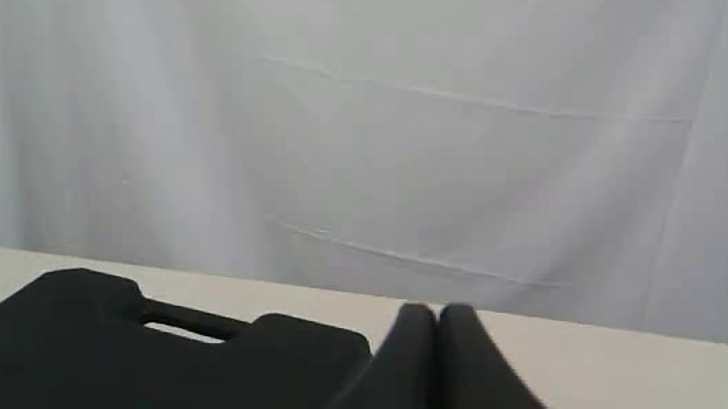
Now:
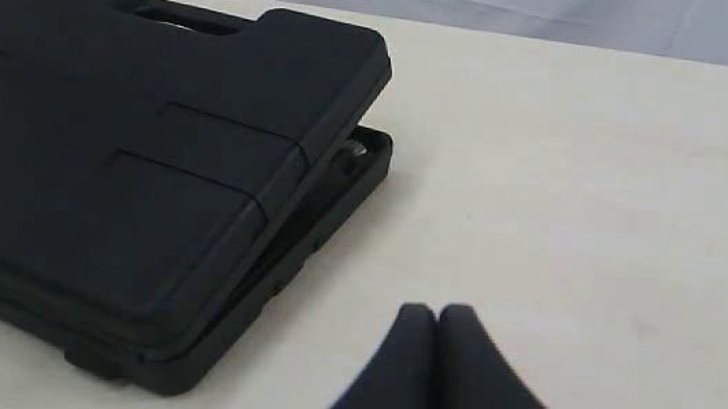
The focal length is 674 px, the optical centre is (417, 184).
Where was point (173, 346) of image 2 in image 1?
out of view
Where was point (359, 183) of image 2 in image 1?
out of view
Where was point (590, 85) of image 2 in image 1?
[566, 366]
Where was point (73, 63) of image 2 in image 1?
[73, 377]
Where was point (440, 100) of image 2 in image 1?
hidden
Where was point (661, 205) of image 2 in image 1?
out of view
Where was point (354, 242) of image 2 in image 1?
out of view
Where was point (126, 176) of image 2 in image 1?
out of view
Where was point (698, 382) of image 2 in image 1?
out of view
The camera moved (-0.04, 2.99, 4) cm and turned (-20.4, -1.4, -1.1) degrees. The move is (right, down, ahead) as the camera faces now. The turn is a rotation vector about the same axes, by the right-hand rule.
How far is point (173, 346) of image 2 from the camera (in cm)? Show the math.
In image 1: out of view, so can't triangulate
Estimated depth ≈ 28.3 cm
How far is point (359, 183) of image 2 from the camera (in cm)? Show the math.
In image 1: out of view, so can't triangulate
Estimated depth ≈ 41.4 cm
